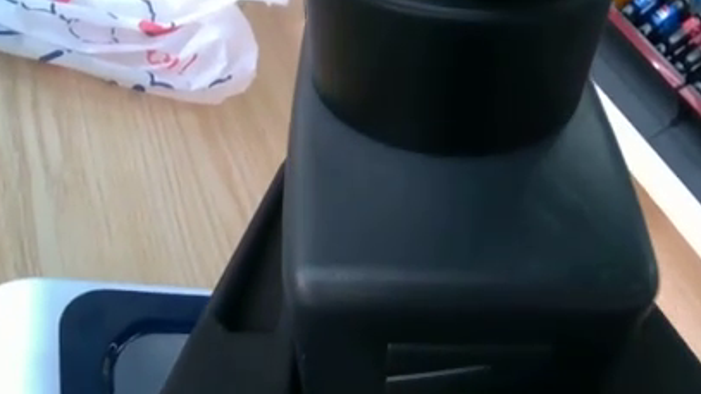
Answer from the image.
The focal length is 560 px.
[INFO] nearest to cam (the spot at pixel (510,391)|the spot at pixel (100,9)): The spot at pixel (510,391)
[INFO] the spot at pixel (47,166) / the spot at pixel (186,246) distance: 2.4in
[INFO] which nearer the spot at pixel (181,100) or the spot at pixel (202,214): The spot at pixel (202,214)
[INFO] the spot at pixel (47,166) camera distance: 8.5in
[INFO] the spot at pixel (186,246) distance to camera: 9.5in
[INFO] camera-to-spot at pixel (66,11) distance: 9.0in
